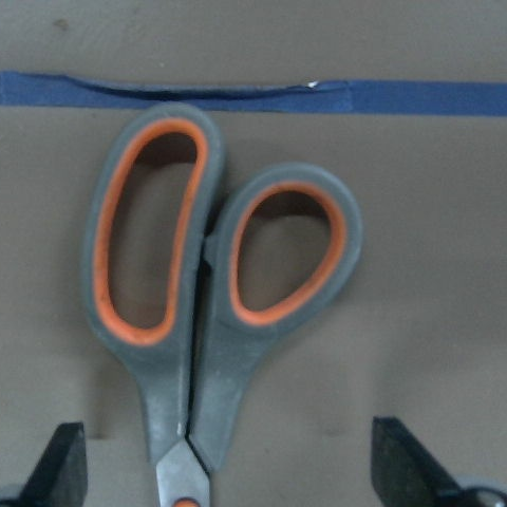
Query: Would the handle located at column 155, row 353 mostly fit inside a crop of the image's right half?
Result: No.
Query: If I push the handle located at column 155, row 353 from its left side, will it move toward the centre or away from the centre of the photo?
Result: Toward the centre.
